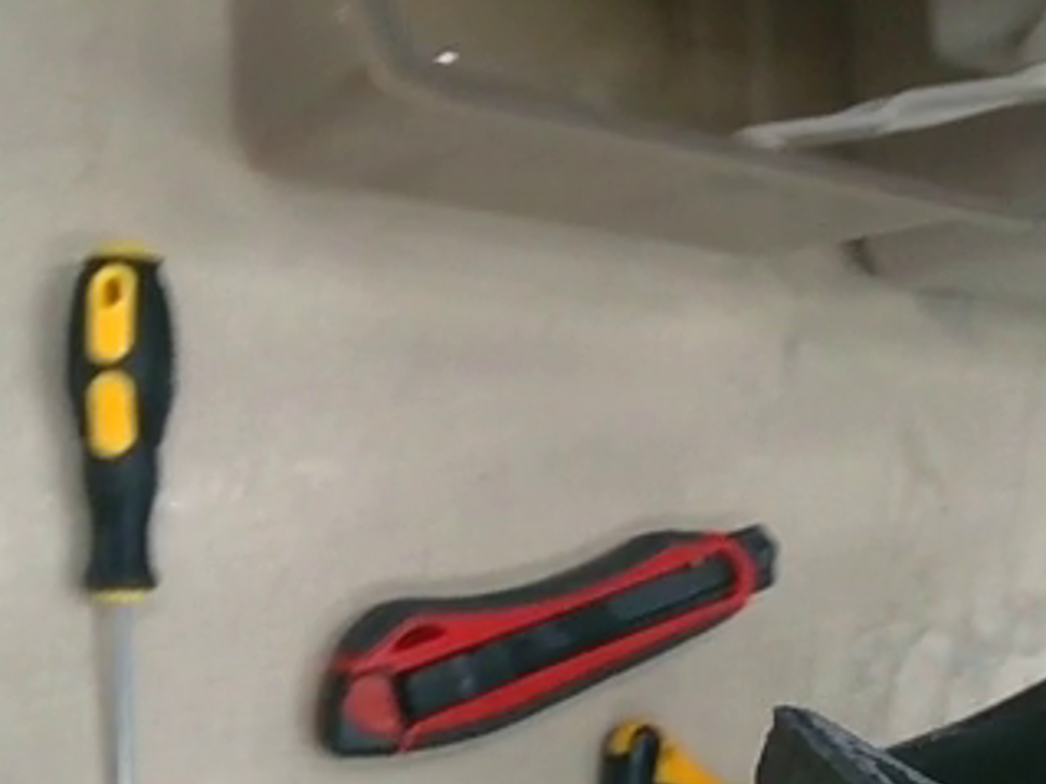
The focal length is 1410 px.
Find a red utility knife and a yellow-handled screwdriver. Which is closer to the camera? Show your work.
Red utility knife: pixel (454, 667), depth ≈ 37.0 cm
Yellow-handled screwdriver: pixel (122, 339), depth ≈ 32.8 cm
Depths: 32.8 < 37.0
Closer to the camera: yellow-handled screwdriver
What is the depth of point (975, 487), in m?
0.51
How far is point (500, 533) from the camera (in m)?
0.40
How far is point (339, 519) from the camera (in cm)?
37.8
